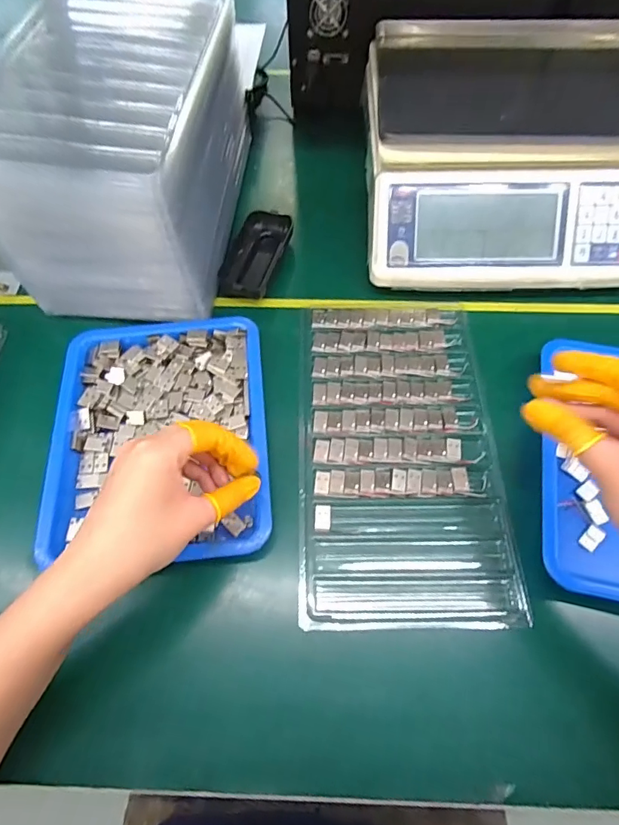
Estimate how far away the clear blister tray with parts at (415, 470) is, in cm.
38.8
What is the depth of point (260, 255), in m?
0.47
